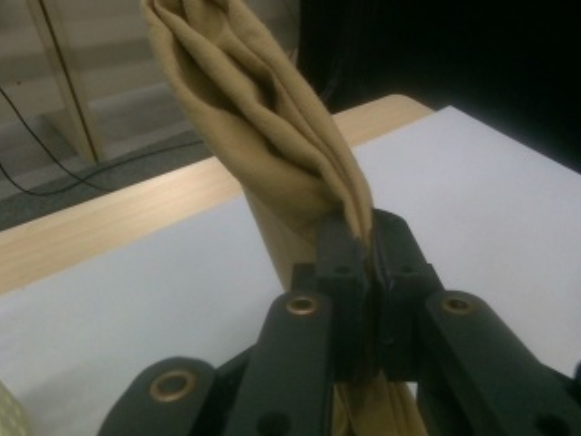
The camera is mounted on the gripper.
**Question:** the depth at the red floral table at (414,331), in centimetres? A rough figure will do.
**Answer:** no red floral table visible

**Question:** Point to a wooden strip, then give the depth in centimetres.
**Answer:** (98,226), 42 centimeters

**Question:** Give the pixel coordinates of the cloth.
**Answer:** (271,117)

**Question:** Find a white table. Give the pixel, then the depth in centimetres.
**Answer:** (523,209), 44 centimeters

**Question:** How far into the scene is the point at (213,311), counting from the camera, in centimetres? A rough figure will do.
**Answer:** 33

